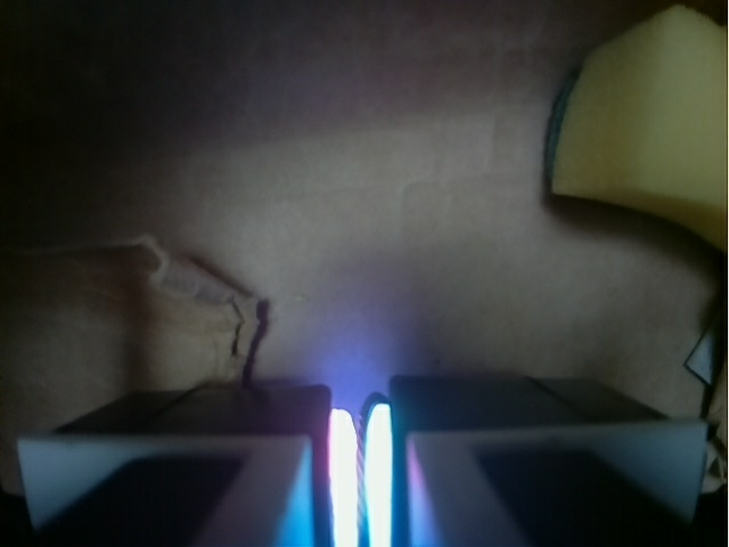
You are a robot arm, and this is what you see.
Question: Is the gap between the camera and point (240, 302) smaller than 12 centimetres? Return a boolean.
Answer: true

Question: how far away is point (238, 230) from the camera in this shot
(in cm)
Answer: about 6.8 centimetres

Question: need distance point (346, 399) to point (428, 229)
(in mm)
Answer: about 35 millimetres

